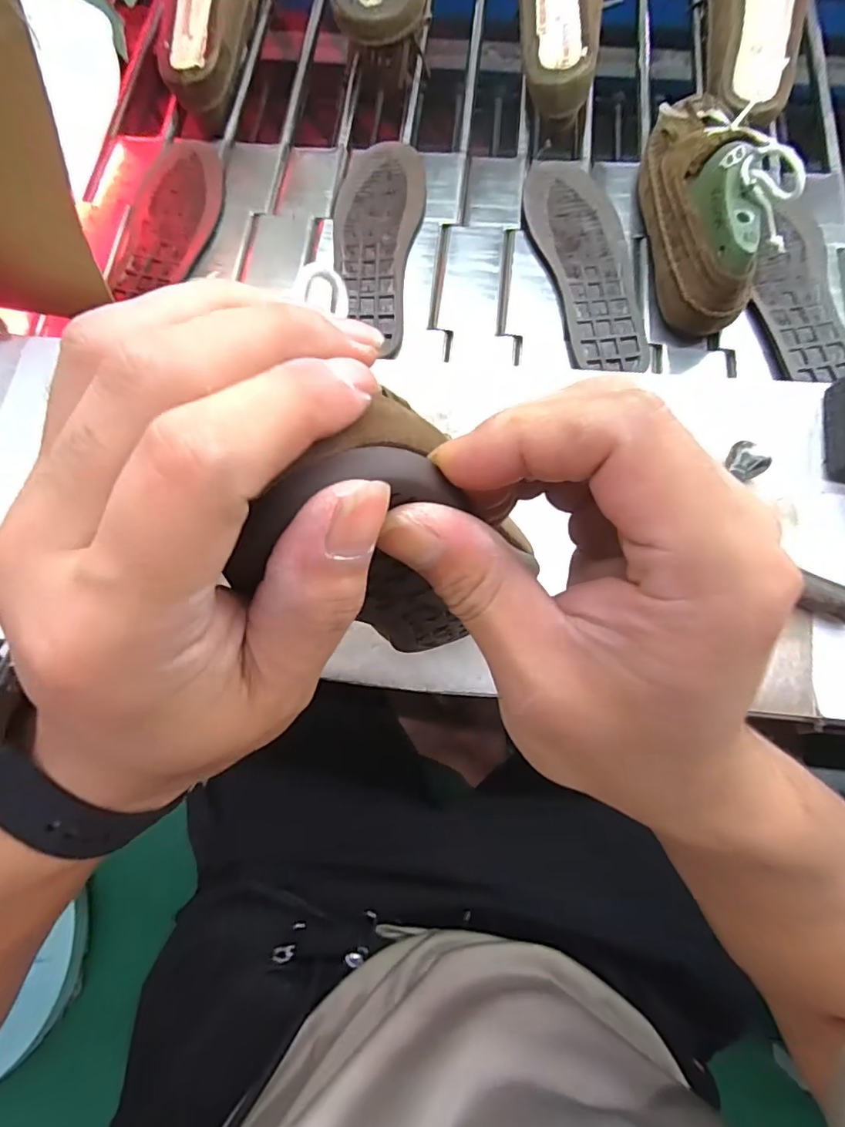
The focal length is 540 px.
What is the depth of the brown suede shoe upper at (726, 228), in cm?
47.8
